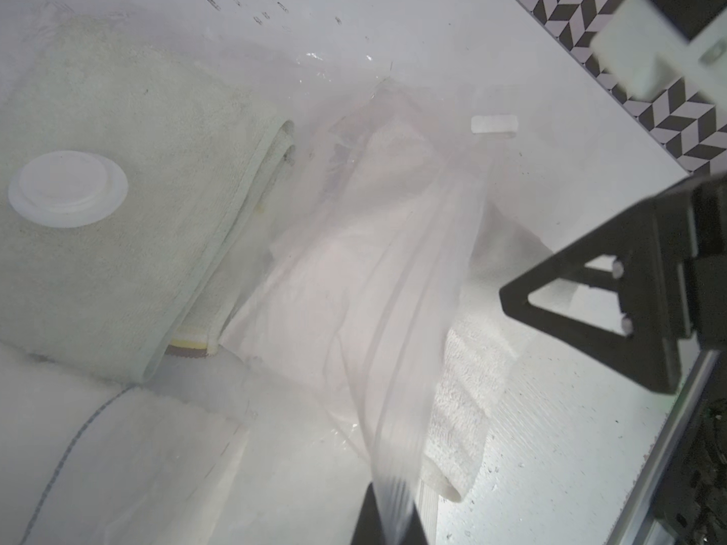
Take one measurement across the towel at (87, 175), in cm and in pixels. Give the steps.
True size ≈ 22.0 cm
Opposite edges: (10, 342), (148, 46)
Apparent size = √((148 - 10)² + (342 - 46)²) = 327 px
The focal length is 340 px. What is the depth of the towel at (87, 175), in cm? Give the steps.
Depth = focal length · true size / apparent size = 340 · 22.0 / 327 = 22.9 cm
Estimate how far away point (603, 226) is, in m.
0.15
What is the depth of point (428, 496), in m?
0.23
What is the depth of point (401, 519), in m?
0.07
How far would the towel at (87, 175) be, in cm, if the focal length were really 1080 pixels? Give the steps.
Depth = focal length · true size / apparent size = 1080 · 22.0 / 327 = 72.7 cm
